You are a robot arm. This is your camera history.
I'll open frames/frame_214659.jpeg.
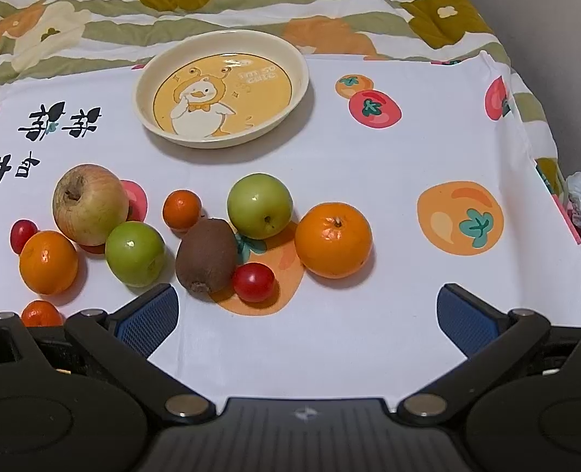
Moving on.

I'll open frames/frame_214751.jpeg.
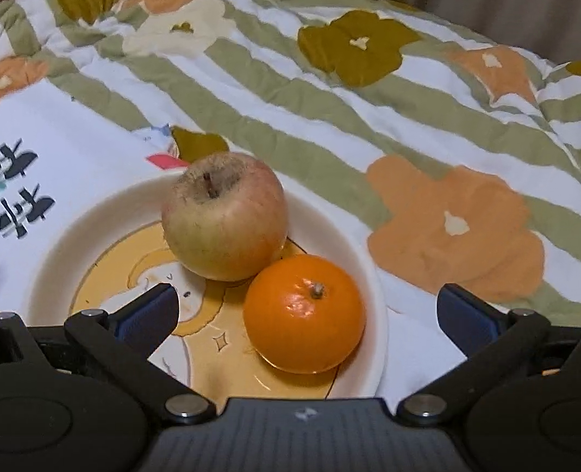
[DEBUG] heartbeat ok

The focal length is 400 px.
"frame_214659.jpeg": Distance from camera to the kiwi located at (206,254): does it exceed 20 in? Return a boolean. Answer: False
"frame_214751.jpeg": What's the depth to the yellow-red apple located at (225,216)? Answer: 7.8 in.
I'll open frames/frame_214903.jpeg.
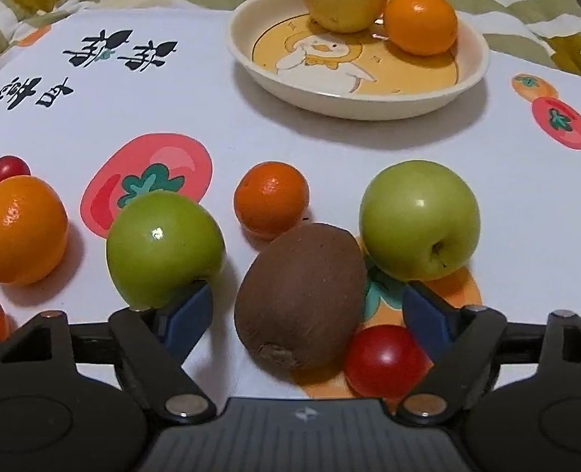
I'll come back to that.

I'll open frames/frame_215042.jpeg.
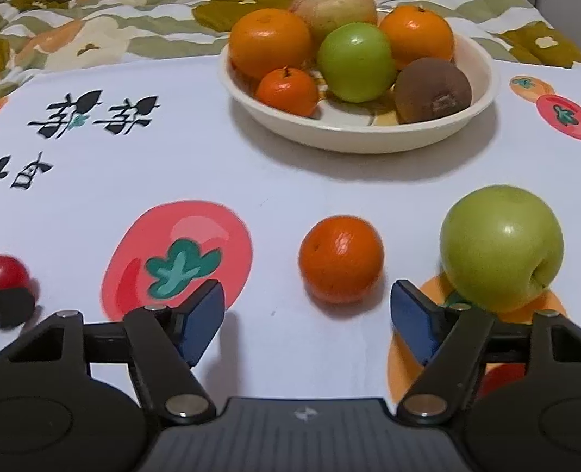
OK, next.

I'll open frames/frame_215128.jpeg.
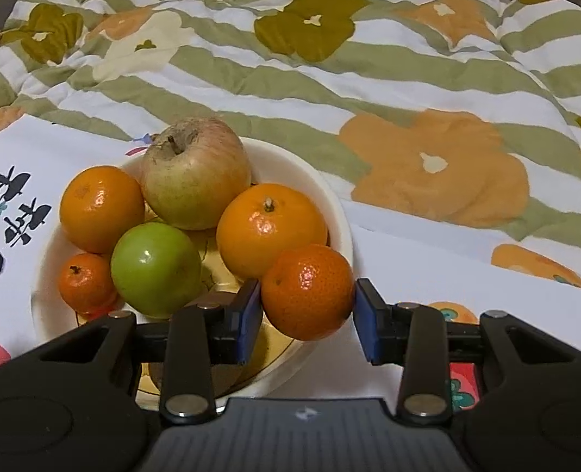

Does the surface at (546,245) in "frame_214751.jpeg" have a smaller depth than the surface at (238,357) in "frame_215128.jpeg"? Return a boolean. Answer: False
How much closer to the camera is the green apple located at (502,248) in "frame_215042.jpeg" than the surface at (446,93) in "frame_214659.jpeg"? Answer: 12.0 in.
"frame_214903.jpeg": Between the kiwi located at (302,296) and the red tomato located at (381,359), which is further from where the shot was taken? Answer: The red tomato.
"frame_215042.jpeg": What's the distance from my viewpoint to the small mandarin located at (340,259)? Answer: 6.2 in.
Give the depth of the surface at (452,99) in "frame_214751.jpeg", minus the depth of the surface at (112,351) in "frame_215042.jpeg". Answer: 20.9 in.
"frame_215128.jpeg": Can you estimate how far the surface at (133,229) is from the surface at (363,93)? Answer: 20.8 in.
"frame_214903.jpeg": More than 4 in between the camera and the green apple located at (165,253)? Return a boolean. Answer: True
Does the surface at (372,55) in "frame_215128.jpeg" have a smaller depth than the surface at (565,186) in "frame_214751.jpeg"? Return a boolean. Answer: False
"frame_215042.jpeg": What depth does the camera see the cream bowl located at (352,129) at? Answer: 7.8 in.
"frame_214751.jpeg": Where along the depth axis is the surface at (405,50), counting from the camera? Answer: 27.4 in.
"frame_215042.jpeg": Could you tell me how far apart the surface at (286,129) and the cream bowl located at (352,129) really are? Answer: 1.6 in.
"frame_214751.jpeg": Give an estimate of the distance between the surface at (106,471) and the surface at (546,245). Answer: 22.5 in.
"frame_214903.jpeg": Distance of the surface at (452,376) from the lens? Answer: 2.7 in.
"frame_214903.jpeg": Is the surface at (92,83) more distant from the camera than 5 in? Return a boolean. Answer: True
